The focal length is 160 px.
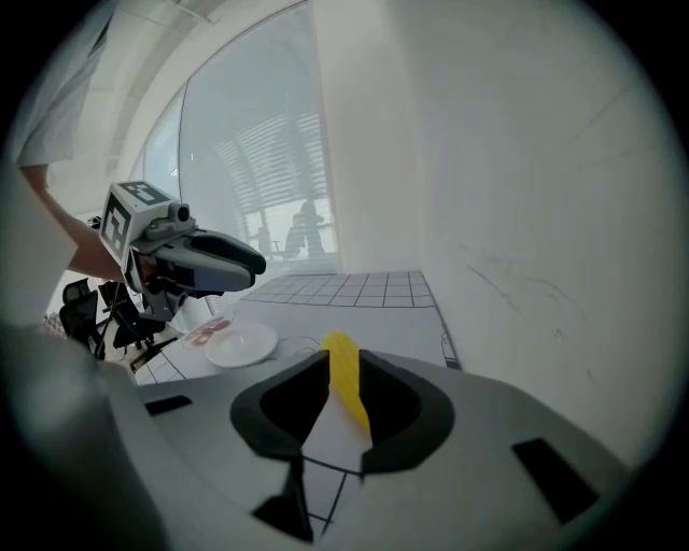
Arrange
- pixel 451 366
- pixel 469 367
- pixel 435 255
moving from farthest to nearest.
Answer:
pixel 435 255, pixel 451 366, pixel 469 367

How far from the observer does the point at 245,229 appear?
67.2cm

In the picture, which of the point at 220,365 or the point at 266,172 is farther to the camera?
the point at 266,172

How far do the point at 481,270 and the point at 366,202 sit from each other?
42.4 cm

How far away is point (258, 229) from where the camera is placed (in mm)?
653

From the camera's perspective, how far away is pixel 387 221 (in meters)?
0.498

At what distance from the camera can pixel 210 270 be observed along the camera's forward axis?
11.0 cm

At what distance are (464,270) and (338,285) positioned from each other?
0.369 meters

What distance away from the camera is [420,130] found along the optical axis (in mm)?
304

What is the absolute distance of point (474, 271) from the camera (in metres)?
0.163

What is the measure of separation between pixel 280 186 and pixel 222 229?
1.428 feet

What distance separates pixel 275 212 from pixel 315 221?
0.617ft

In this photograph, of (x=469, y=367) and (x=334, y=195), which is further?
(x=334, y=195)

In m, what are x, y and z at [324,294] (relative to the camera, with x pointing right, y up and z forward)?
(-0.058, -0.066, 0.462)

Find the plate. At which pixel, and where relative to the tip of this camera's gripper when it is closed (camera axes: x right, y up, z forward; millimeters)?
(242, 348), offset (-193, -98, 163)

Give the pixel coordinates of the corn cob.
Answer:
(346,380)

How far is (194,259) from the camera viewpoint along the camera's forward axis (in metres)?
0.104

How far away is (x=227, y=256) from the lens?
0.180 m

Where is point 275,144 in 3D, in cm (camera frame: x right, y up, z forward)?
(-27.3, 49.9, 50.9)
